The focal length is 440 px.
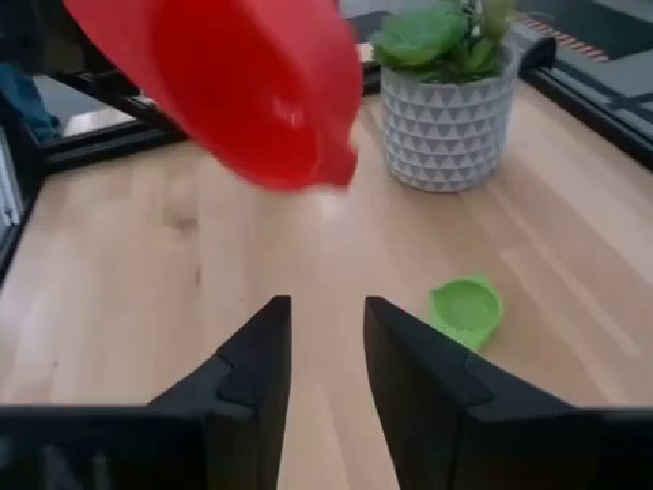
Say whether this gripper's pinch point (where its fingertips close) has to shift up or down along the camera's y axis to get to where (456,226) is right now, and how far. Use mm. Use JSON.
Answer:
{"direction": "up", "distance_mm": 37}

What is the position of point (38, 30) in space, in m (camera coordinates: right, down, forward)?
(-0.129, -0.096, 0.188)

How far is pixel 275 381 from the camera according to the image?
0.239ft

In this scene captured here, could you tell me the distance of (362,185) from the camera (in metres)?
0.522

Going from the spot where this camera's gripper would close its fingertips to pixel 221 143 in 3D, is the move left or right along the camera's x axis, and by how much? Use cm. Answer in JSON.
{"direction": "left", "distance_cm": 3.3}

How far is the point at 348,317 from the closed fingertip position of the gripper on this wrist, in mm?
287

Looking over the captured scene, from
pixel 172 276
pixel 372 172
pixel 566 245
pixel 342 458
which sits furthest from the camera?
pixel 372 172

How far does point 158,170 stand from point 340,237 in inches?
11.95

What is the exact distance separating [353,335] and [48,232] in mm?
423

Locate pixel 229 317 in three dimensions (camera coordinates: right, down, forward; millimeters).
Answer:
(-91, 68, 408)

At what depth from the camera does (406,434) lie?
0.086 m

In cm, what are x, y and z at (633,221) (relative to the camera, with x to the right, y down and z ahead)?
(28.7, -2.2, 43.3)

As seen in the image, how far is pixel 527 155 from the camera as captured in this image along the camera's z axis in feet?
1.716

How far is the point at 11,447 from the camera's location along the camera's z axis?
3.3cm

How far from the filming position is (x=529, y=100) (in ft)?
1.978

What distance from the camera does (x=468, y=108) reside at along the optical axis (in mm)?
419

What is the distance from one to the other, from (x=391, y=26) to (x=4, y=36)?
0.350m

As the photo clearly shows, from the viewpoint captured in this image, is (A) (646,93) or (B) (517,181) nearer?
(B) (517,181)

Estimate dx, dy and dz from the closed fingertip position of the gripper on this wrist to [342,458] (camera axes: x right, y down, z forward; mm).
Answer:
(8, 130, 199)

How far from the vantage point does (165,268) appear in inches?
18.28

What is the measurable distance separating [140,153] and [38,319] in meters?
0.302

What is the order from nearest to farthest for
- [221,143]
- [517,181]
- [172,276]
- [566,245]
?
1. [221,143]
2. [566,245]
3. [172,276]
4. [517,181]

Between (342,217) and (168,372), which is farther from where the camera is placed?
(342,217)

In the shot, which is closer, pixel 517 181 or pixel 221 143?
pixel 221 143

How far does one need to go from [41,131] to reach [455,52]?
0.601 meters

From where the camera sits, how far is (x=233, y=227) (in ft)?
1.633

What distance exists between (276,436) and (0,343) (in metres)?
0.472
